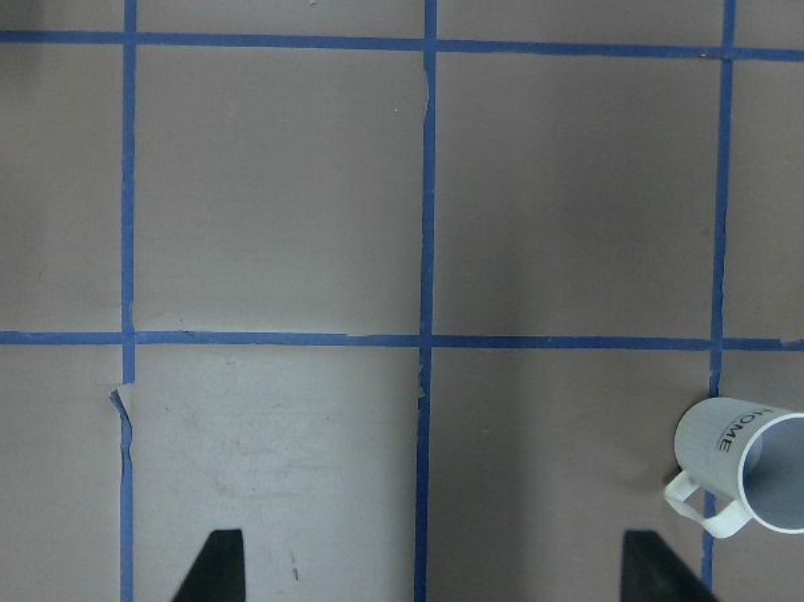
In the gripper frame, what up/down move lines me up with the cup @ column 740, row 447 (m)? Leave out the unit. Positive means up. -0.057
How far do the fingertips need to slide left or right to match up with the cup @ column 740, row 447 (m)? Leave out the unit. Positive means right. 0.231
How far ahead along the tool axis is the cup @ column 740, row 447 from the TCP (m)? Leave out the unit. 0.258
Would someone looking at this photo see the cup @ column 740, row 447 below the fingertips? no
